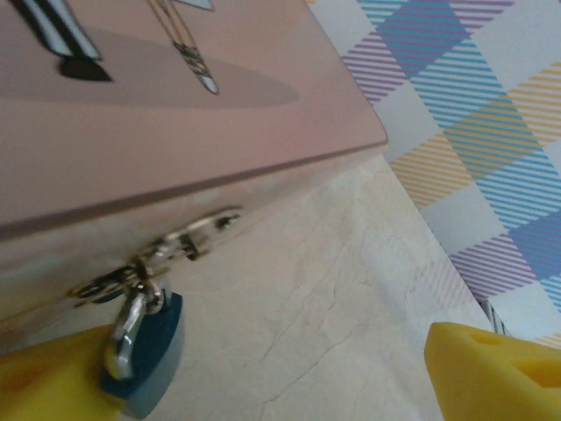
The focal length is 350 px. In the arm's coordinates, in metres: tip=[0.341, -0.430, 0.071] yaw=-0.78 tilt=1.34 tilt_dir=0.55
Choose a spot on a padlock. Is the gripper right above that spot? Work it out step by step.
Padlock: at (150, 354)
Where the gripper would land: (174, 385)
Error right in the image: about -0.033 m
Error up in the image: about -0.011 m (as if seen from straight overhead; perspective puts the point's pixel above the landing spot)
Image right, in the arm's axes = (cos(yaw), sin(yaw)) = (cos(-0.78), sin(-0.78)) = (0.711, -0.703)
Image up, in the arm's axes = (-sin(yaw), cos(yaw)) = (0.703, 0.711)
Move = error right * image right + error up * image up = -0.033 * (0.711, -0.703) + (-0.011) * (0.703, 0.711) = (-0.031, 0.015) m
Target = tip + move = (0.341, -0.430) + (-0.031, 0.015) = (0.310, -0.415) m
Length of the move = sqrt((-0.031)^2 + 0.015^2) = 0.034 m
Lined up (within 0.02 m)? 0.034 >= 0.02, so no
